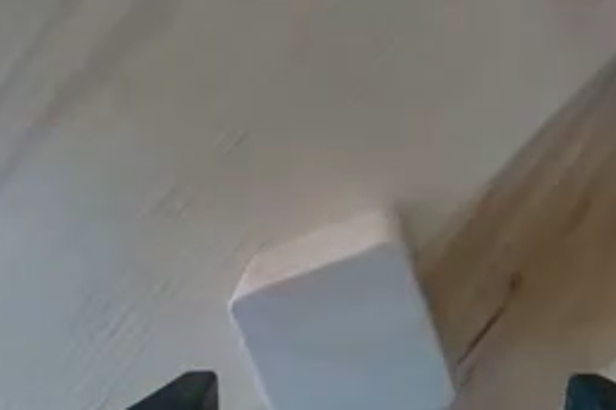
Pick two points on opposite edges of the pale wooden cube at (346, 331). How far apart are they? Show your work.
Actual size ~ 2.9 cm
Opposite edges: (251, 365), (425, 304)
Size in the image = sqrt((425 - 251)**2 + (365 - 304)**2) = 184 px
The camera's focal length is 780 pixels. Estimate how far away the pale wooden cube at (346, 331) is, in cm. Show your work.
Depth = focal length * actual size / size in the image = 780 * 2.9 / 184 = 12.3 cm
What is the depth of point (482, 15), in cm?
13.5
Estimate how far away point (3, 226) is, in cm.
14.7
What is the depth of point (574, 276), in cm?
14.6
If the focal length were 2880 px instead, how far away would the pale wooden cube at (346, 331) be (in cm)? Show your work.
Depth = focal length * actual size / size in the image = 2880 * 2.9 / 184 = 45.4 cm
